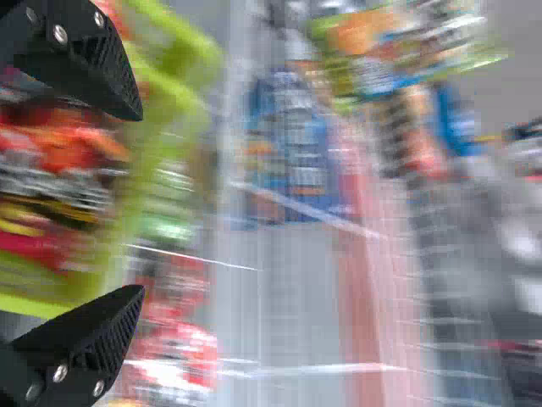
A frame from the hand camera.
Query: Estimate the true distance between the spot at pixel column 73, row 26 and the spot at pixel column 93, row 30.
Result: 0.4 inches
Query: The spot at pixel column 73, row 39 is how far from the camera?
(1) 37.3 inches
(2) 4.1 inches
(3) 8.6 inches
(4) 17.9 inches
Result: (2) 4.1 inches
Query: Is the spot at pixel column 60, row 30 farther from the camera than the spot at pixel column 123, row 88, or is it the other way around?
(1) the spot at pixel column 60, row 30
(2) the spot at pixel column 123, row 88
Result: (2) the spot at pixel column 123, row 88
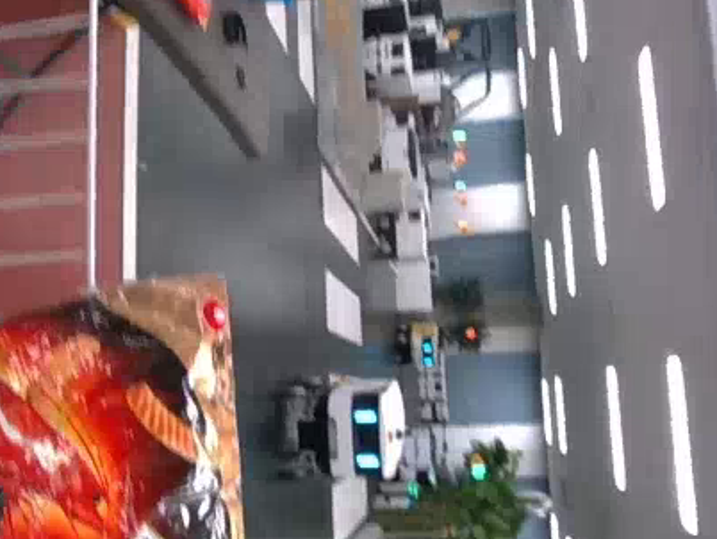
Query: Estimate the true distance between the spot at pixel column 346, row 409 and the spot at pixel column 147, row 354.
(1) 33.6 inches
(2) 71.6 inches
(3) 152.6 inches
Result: (3) 152.6 inches
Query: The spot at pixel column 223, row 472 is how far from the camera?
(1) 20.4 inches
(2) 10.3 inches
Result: (2) 10.3 inches
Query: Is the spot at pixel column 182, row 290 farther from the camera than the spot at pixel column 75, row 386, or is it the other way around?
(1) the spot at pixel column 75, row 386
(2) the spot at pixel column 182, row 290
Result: (2) the spot at pixel column 182, row 290
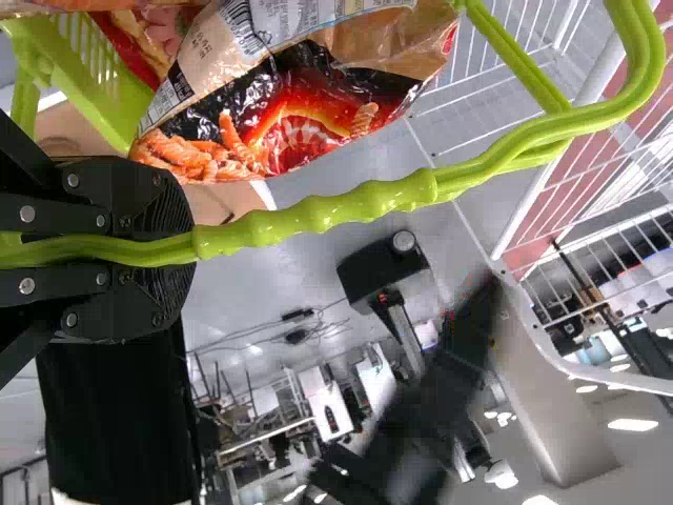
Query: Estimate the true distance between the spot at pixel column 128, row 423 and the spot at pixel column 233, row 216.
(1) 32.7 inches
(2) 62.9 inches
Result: (1) 32.7 inches
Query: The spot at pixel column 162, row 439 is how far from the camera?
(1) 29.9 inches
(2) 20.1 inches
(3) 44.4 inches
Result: (3) 44.4 inches
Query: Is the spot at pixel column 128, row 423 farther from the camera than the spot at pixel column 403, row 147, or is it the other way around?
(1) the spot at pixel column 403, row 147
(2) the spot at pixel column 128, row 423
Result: (1) the spot at pixel column 403, row 147
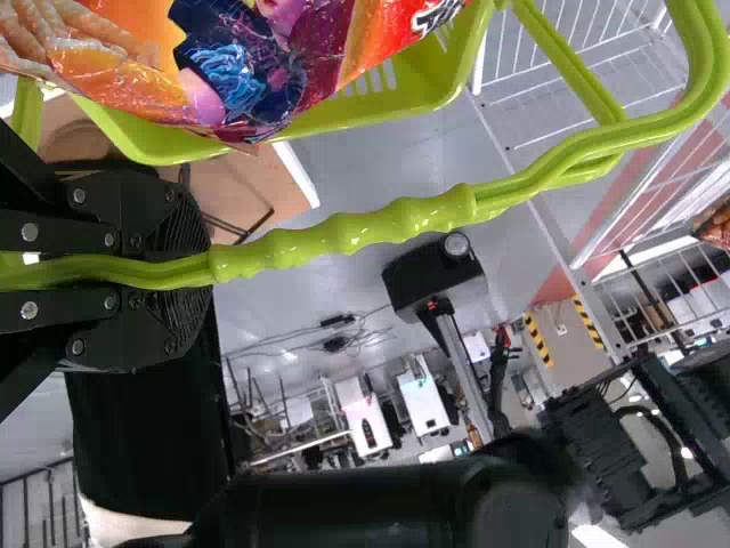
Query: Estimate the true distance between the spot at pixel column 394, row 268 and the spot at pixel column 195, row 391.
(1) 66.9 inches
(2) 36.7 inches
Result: (1) 66.9 inches
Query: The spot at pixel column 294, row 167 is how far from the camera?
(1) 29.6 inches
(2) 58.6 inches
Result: (2) 58.6 inches
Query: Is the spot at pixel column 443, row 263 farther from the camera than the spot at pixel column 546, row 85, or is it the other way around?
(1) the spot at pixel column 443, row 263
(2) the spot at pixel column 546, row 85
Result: (1) the spot at pixel column 443, row 263
